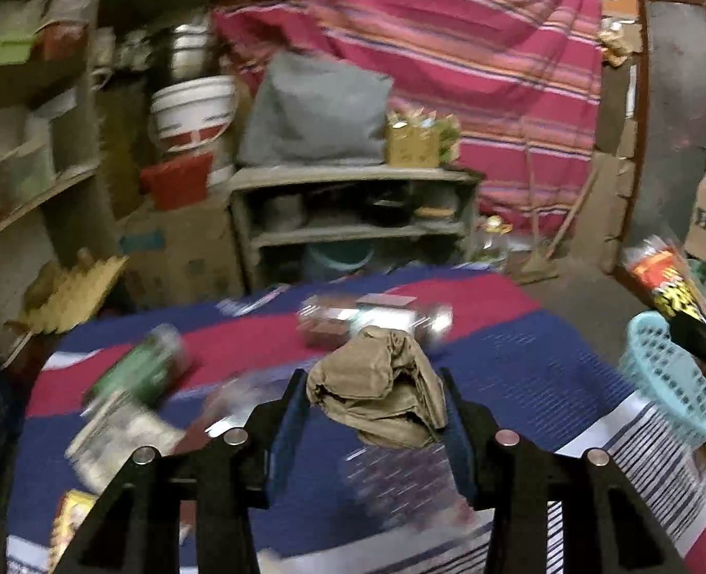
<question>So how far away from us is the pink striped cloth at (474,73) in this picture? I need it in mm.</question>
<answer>1066 mm</answer>
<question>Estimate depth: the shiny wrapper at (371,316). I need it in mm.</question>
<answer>316 mm</answer>
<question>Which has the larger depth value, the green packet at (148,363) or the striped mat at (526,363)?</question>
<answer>The striped mat</answer>
